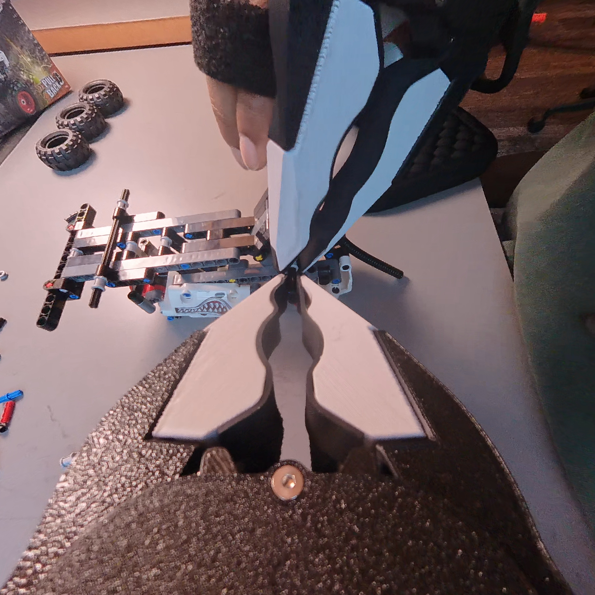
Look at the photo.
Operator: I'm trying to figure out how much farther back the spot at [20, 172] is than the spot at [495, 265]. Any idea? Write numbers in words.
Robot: Five inches
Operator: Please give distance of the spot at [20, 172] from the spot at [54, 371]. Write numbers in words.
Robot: Twelve inches
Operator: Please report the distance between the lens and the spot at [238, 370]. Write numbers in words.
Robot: Three inches
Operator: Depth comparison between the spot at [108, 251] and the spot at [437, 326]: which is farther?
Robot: The spot at [437, 326]
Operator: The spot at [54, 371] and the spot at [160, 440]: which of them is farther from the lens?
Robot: The spot at [54, 371]
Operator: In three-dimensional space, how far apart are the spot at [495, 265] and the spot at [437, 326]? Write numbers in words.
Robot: Three inches
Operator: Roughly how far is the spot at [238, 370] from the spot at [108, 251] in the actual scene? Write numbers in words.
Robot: Six inches
